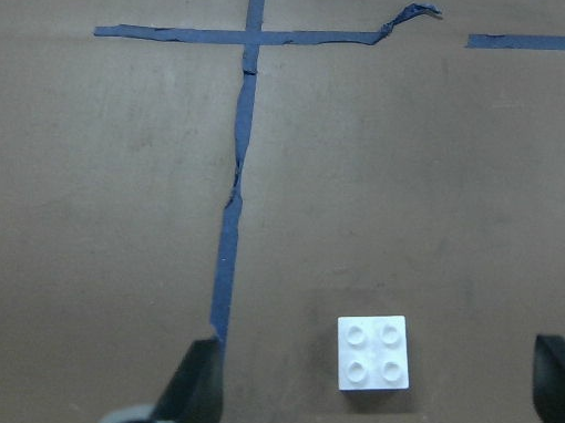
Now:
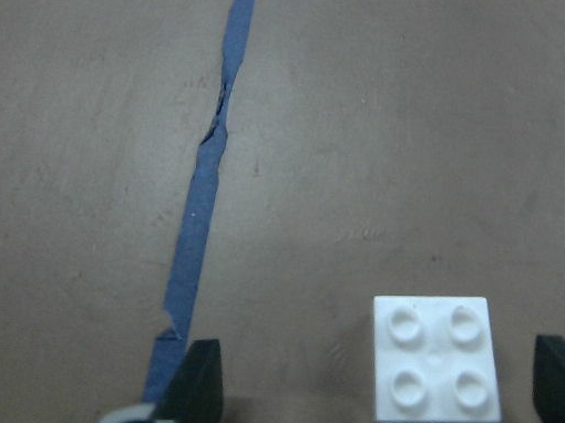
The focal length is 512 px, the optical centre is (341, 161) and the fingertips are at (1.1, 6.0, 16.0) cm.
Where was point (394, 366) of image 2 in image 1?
[349, 359]
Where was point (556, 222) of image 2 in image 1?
[457, 258]
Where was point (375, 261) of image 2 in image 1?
[341, 288]
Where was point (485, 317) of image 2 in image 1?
[403, 328]
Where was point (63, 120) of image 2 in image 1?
[128, 193]
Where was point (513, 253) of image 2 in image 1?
[428, 280]
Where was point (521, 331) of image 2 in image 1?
[429, 330]
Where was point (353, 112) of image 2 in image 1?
[327, 181]
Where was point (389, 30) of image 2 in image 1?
[352, 113]
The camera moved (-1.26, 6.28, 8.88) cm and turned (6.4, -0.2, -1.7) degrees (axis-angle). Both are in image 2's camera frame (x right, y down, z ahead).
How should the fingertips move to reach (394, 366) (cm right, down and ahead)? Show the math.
Match in image 1: (349, 359)
Lens distortion: small
Corrected for the turn = (349, 359) rotated by (-6.4, 0.2, 1.7) degrees = (344, 428)
Disparity in y = 428 - 366 = 62 px
Pixels from centre = 428 - 161 = 267 px
Depth = (focal length * move down - pixels from centre * move ahead) / disparity = (512 * 6.28 - 267 * 8.88) / 62 = (3215.36 - 2370.96) / 62 = 844.4 / 62 = 13.6 cm
Right of the camera = (x - centre x) * depth / focal length = (394 - 341) * 13.6 / 512 = 1.4 cm
Down from the camera = (y - centre y) * depth / focal length = (366 - 161) * 13.6 / 512 = 5.4 cm
From the fingertips = (right, down, depth) - fingertips = (1.4, 5.4, 13.6) - (1.1, 6.0, 16.0) = (0.3, -0.6, -2.4) cm
If I closed now, would that point be between the fingertips? yes
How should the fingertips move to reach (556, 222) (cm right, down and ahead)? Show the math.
Match in image 1: (457, 258)
Lens distortion: small
Corrected for the turn = (457, 258) rotated by (-6.4, 0.2, 1.7) degrees = (458, 322)
Disparity in y = 322 - 222 = 100 px
Pixels from centre = 322 - 161 = 161 px
Depth = (focal length * move down - pixels from centre * move ahead) / disparity = (512 * 6.28 - 161 * 8.88) / 100 = (3215.36 - 1429.68) / 100 = 1785.68 / 100 = 17.9 cm
Right of the camera = (x - centre x) * depth / focal length = (556 - 341) * 17.9 / 512 = 7.5 cm
Down from the camera = (y - centre y) * depth / focal length = (222 - 161) * 17.9 / 512 = 2.1 cm
From the fingertips = (right, down, depth) - fingertips = (7.5, 2.1, 17.9) - (1.1, 6.0, 16.0) = (6.4, -3.9, 1.9) cm
If I closed now, would that point be between the fingertips? no
